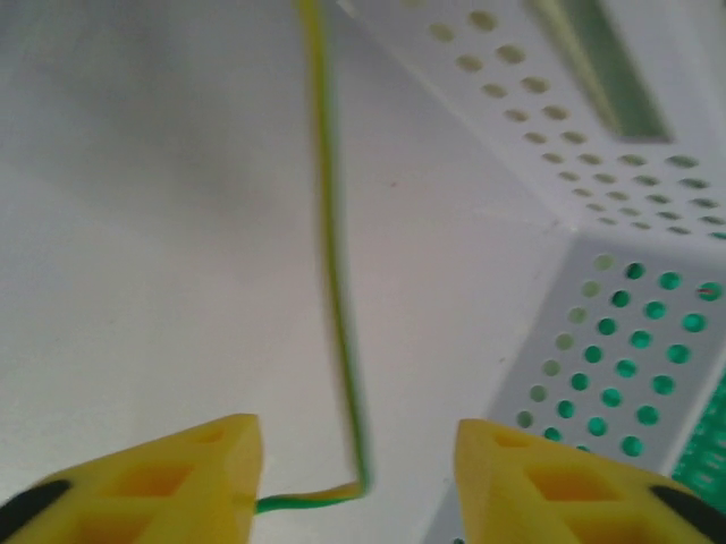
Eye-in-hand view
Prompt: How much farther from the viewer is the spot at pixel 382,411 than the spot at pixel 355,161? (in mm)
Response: 44 millimeters

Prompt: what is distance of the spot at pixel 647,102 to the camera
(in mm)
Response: 124 millimeters

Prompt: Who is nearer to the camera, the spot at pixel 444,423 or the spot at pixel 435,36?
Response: the spot at pixel 435,36

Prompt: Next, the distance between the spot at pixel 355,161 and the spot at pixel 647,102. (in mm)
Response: 87 millimeters

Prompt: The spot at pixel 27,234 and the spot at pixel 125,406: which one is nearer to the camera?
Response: the spot at pixel 27,234

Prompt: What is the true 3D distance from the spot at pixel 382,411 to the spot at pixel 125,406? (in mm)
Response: 104 millimeters

